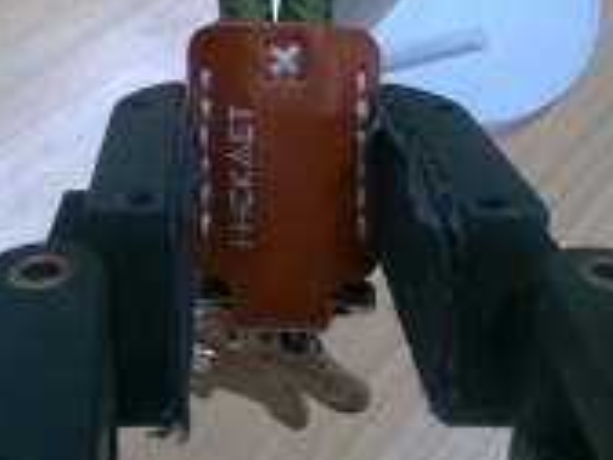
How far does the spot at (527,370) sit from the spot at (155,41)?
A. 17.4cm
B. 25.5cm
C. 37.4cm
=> B. 25.5cm
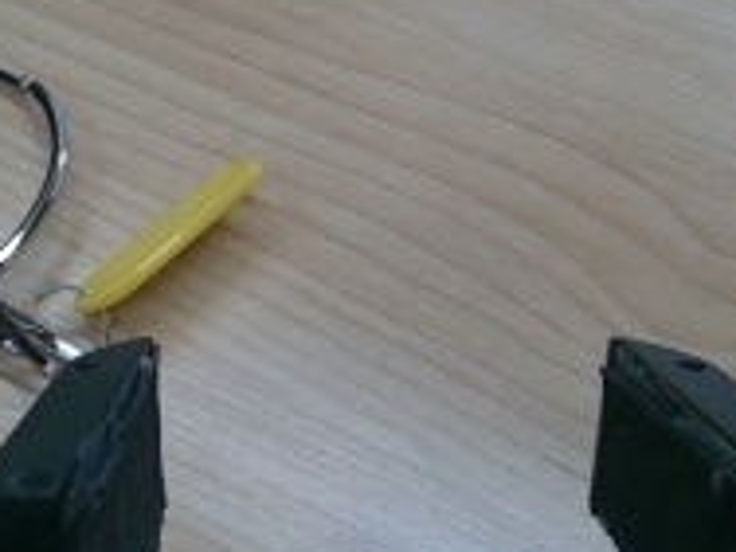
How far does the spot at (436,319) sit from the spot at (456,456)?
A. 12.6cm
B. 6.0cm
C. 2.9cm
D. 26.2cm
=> C. 2.9cm
